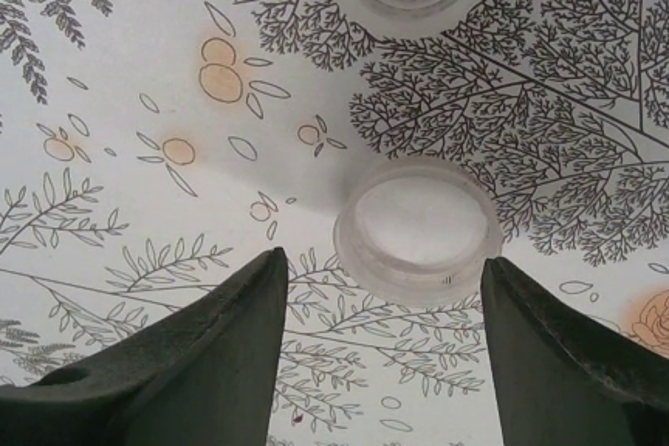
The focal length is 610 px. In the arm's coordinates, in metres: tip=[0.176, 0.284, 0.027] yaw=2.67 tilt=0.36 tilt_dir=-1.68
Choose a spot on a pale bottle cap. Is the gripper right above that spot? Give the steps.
Pale bottle cap: pixel (414, 226)
Where the gripper would land: (392, 226)
Gap right in the picture ≈ 0.006 m
Gap up in the picture ≈ 0.000 m
Picture right, in the arm's axes = (cos(yaw), sin(yaw)) = (cos(2.67), sin(2.67)) = (-0.891, 0.454)
Picture up, in the arm's axes = (-sin(yaw), cos(yaw)) = (-0.454, -0.891)
Move = gap right × picture right + gap up × picture up = 0.006 × (-0.891, 0.454) + 0.000 × (-0.454, -0.891) = (-0.005, 0.003) m
Target = tip + move = (0.176, 0.284) + (-0.005, 0.003) = (0.171, 0.287) m
Distance to move = √((-0.005)² + 0.003²) = 0.006 m
Lined up (within 0.02 m)? 0.006 < 0.02, so yes
